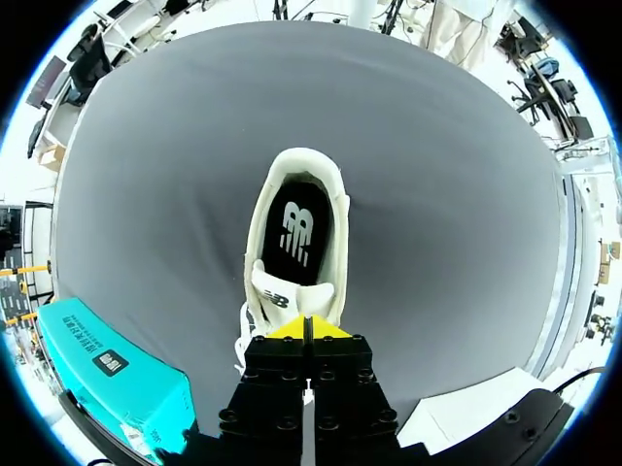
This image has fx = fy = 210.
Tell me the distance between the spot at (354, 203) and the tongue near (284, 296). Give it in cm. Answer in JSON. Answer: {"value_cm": 15.2}
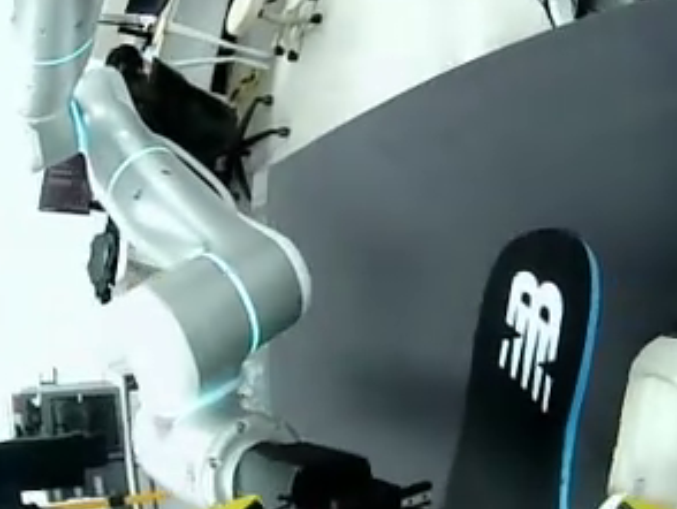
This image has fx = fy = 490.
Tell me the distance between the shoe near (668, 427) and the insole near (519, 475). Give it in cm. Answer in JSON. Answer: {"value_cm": 19.6}
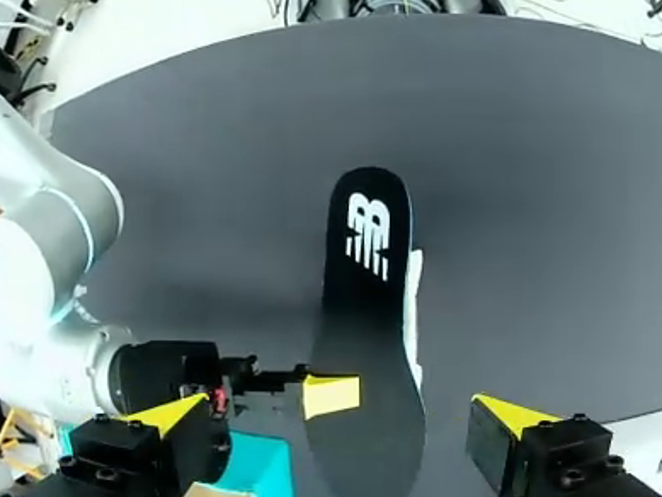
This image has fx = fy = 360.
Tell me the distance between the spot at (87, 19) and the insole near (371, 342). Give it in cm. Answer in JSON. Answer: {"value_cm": 271.0}
